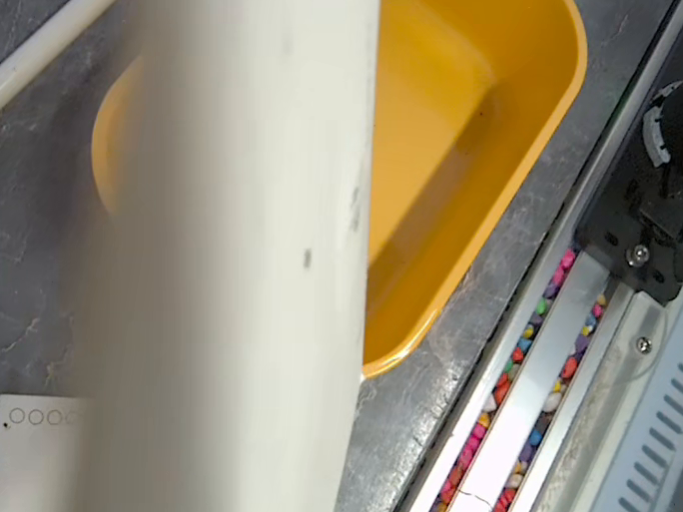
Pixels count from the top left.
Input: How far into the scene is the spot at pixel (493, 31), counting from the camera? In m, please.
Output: 0.409
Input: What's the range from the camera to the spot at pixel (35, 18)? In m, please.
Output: 0.354
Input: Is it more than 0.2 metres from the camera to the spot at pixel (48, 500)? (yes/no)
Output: yes
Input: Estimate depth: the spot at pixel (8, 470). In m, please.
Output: 0.279
